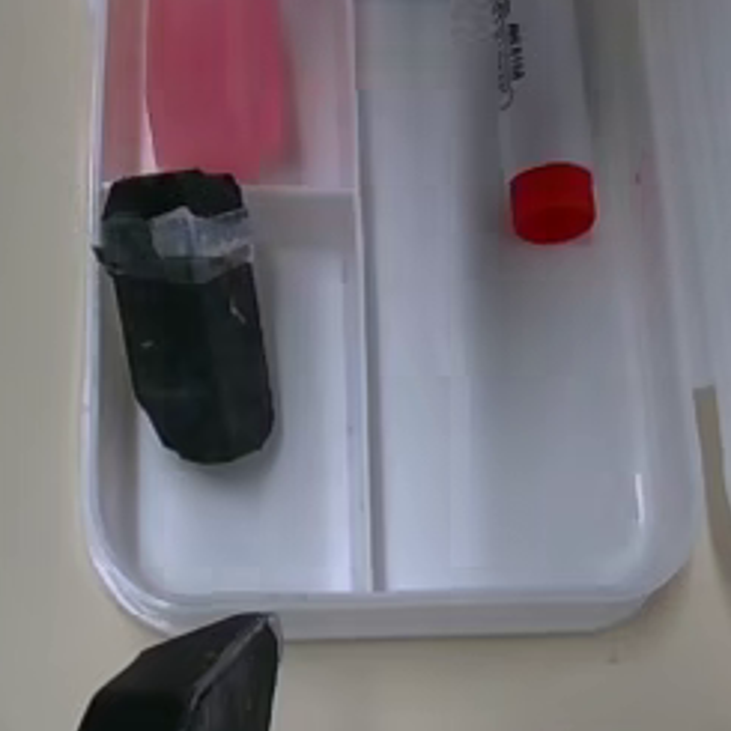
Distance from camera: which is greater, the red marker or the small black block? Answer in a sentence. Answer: The red marker sits farther back.
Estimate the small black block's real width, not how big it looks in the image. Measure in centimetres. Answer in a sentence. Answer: It's about 1.8 cm across.
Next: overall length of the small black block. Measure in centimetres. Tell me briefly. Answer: close to 3.9 cm
